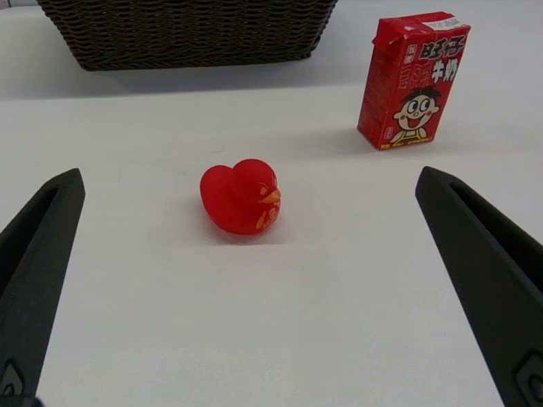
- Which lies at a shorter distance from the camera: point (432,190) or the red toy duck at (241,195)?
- Point (432,190).
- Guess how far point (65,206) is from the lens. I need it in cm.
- Roughly 9.9 cm.
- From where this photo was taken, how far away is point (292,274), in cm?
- Roughly 24.2 cm.
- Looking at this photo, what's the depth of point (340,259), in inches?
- Roughly 9.9 in.
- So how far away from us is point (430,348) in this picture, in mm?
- Roughly 215 mm.
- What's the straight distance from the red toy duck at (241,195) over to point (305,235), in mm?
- Roughly 49 mm.
